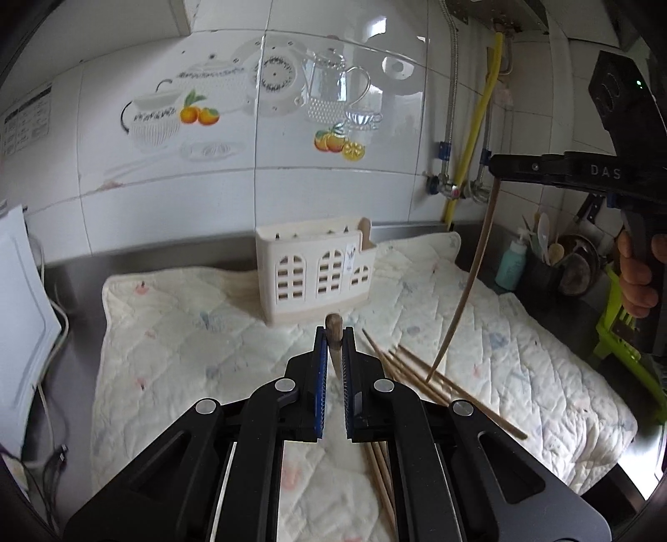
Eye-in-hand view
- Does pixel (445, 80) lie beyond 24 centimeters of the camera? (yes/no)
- yes
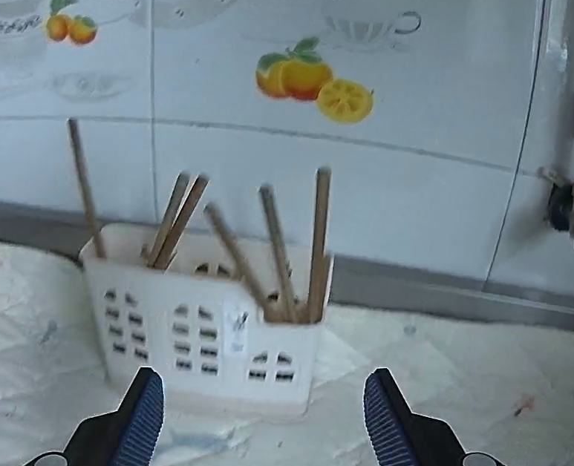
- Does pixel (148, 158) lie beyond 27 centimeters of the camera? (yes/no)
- yes
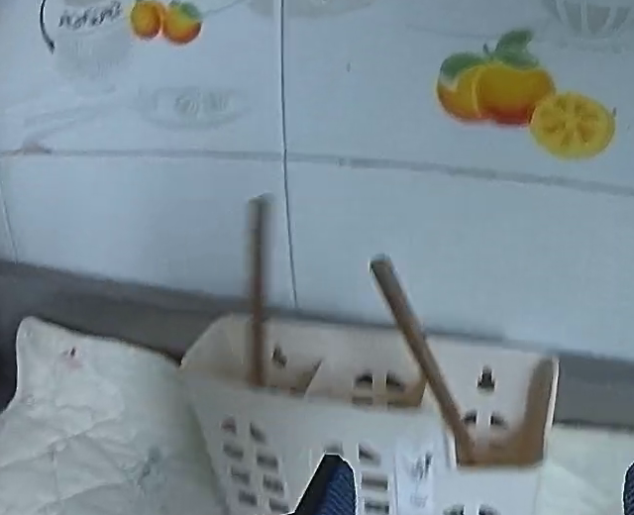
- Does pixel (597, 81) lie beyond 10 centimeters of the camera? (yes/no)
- yes
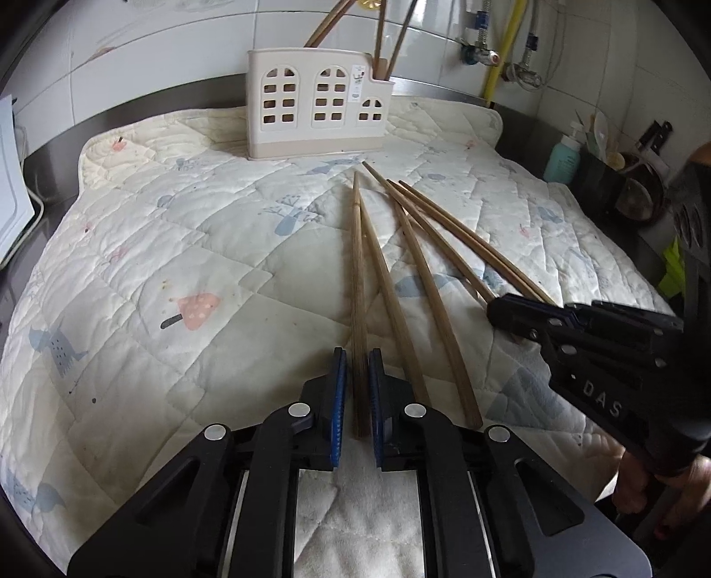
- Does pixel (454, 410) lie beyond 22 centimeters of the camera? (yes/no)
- no
